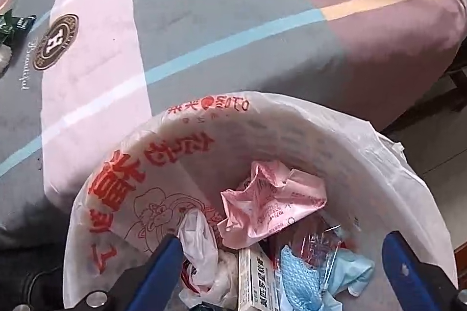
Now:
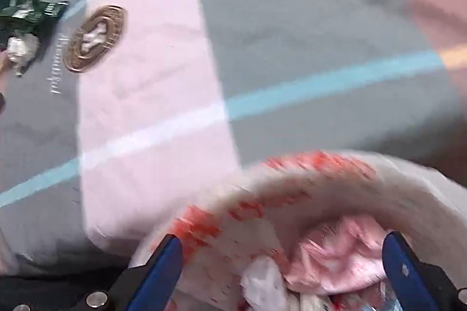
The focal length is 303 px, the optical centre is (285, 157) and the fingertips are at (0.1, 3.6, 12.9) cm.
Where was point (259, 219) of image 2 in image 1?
[173, 163]
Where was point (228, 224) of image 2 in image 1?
[146, 167]
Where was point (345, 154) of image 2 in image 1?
[228, 94]
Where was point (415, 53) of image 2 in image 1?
[300, 13]
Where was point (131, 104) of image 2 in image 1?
[80, 85]
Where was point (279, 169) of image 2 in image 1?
[177, 113]
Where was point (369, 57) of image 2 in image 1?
[260, 22]
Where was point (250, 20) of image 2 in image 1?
[170, 9]
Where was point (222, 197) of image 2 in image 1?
[138, 141]
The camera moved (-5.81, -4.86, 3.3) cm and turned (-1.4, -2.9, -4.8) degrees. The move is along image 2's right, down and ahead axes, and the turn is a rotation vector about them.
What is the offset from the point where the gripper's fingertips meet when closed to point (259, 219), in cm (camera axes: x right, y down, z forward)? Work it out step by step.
Match in image 1: (173, 163)
Lens distortion: small
With the camera's turn undone = (173, 163) rotated by (1.4, 2.9, 4.8) degrees = (190, 147)
Disparity in y = 147 - 219 = -72 px
Pixels from centre = 147 - 157 = -10 px
Depth = (focal length · move down - pixels from centre · move ahead) / disparity = (303 · (-4.86) - (-10) · 3.3) / (-72) = (-1472.58 - (-33)) / (-72) = -1439.58 / (-72) = 20.0 cm
Right of the camera = (x - centre x) · depth / focal length = (259 - 285) · 20.0 / 303 = -1.7 cm
Down from the camera = (y - centre y) · depth / focal length = (219 - 157) · 20.0 / 303 = 4.1 cm
Offset = (right, down, depth) - fingertips = (-1.7, 4.1, 20.0) - (0.1, 3.6, 12.9) = (-1.8, 0.5, 7.1) cm
If I closed now, would that point be between the fingertips? no
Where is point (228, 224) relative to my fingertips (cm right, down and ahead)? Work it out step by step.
Match in image 1: (146, 167)
Lens distortion: significant, but it mostly cancels in the depth
With the camera's turn undone = (146, 167) rotated by (1.4, 2.9, 4.8) degrees = (164, 149)
Disparity in y = 149 - 224 = -75 px
Pixels from centre = 149 - 157 = -8 px
Depth = (focal length · move down - pixels from centre · move ahead) / disparity = (303 · (-4.86) - (-8) · 3.3) / (-75) = (-1472.58 - (-26.4)) / (-75) = -1446.18 / (-75) = 19.3 cm
Right of the camera ≈ -3.7 cm
Down from the camera ≈ 4.4 cm
Offset = (right, down, depth) - fingertips = (-3.7, 4.4, 19.3) - (0.1, 3.6, 12.9) = (-3.8, 0.8, 6.4) cm
If I closed now, would that point be between the fingertips? no
